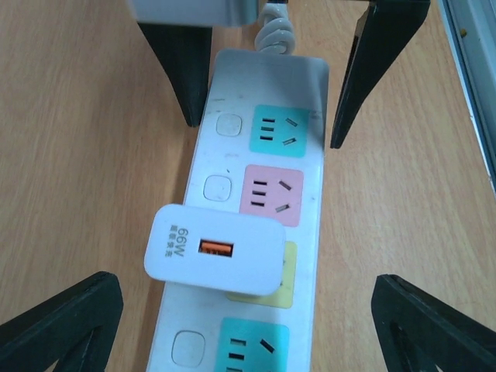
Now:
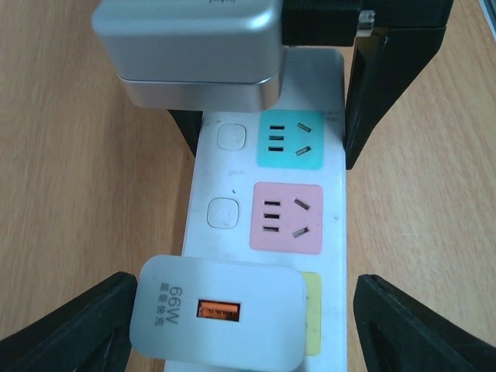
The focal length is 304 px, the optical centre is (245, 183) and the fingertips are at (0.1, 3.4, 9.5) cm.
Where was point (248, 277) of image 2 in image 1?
[241, 225]
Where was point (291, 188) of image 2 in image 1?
[277, 171]
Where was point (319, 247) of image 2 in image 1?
[297, 221]
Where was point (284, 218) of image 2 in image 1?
[270, 196]
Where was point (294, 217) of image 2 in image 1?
[278, 195]
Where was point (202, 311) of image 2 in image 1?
[202, 249]
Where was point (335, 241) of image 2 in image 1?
[311, 217]
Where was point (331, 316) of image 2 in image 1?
[303, 277]
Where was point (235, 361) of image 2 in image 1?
[226, 285]
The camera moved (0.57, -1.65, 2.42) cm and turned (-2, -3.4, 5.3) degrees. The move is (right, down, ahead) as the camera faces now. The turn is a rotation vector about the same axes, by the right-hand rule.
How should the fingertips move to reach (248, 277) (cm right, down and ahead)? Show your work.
In image 1: (241, 225)
Lens distortion: small
Corrected for the turn = (241, 225) rotated by (2, 3.4, -5.3) degrees = (262, 214)
Disparity in y = 214 - 277 = -63 px
Pixels from centre = 214 - 183 = 31 px
Depth = (focal length * move down - pixels from centre * move ahead) / disparity = (304 * (-1.65) - 31 * 2.42) / (-63) = (-501.6 - 75.02) / (-63) = -576.62 / (-63) = 9.2 cm
Right of the camera = (x - centre x) * depth / focal length = (248 - 245) * 9.2 / 304 = 0.1 cm
Down from the camera = (y - centre y) * depth / focal length = (277 - 183) * 9.2 / 304 = 2.8 cm
From the fingertips = (right, down, depth) - fingertips = (0.1, 2.8, 9.2) - (0.1, 3.4, 9.5) = (0.0, -0.6, -0.3) cm
Between the fingers? yes
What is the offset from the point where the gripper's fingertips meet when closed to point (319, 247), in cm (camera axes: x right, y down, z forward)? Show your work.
In image 1: (297, 221)
Lens distortion: small
Corrected for the turn = (297, 221) rotated by (2, 3.4, -5.3) degrees = (318, 205)
Disparity in y = 205 - 247 = -42 px
Pixels from centre = 205 - 183 = 22 px
Depth = (focal length * move down - pixels from centre * move ahead) / disparity = (304 * (-1.65) - 22 * 2.42) / (-42) = (-501.6 - 53.24) / (-42) = -554.84 / (-42) = 13.2 cm
Right of the camera = (x - centre x) * depth / focal length = (319 - 245) * 13.2 / 304 = 3.2 cm
Down from the camera = (y - centre y) * depth / focal length = (247 - 183) * 13.2 / 304 = 2.8 cm
From the fingertips = (right, down, depth) - fingertips = (3.2, 2.8, 13.2) - (0.1, 3.4, 9.5) = (3.1, -0.6, 3.7) cm
Between the fingers? no
